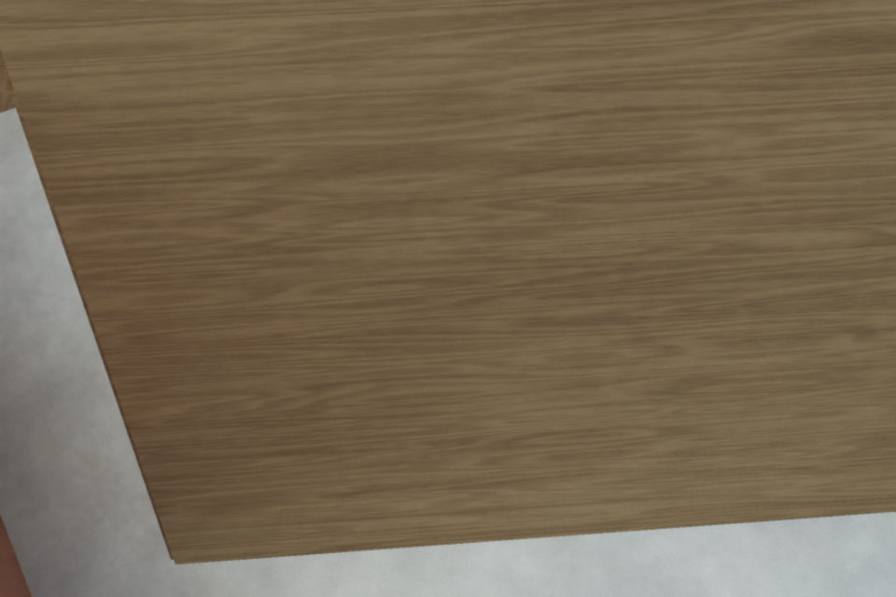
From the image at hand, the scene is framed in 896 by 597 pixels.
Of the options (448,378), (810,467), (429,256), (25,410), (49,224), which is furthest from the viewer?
(49,224)

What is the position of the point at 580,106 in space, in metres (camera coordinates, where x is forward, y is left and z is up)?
(0.526, -0.052, 0.076)

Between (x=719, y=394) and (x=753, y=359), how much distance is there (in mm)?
32

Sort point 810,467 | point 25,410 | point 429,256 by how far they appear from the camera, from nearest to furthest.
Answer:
point 429,256
point 810,467
point 25,410

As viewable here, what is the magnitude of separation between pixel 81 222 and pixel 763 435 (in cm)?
38.7

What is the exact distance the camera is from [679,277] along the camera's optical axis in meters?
0.616

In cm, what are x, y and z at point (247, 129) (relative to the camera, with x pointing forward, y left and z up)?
(52.1, 7.9, 6.7)

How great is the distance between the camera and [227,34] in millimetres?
484

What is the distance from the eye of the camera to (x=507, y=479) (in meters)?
0.746

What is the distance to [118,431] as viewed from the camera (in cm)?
85.0

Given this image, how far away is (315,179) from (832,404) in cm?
32.7

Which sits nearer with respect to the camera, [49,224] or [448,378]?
[448,378]

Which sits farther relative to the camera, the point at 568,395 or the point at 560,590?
the point at 560,590

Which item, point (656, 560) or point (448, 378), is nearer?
point (448, 378)

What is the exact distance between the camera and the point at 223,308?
0.606 metres

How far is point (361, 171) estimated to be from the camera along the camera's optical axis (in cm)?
54.5

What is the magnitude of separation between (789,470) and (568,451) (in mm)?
136

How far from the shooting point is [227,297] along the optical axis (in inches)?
23.64

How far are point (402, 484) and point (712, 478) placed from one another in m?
0.179

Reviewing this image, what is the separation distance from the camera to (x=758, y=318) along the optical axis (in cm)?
64.6

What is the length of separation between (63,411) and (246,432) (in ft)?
0.739

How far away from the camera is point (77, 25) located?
1.559ft

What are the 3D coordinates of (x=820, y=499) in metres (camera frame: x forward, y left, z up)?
(0.793, -0.223, -0.120)
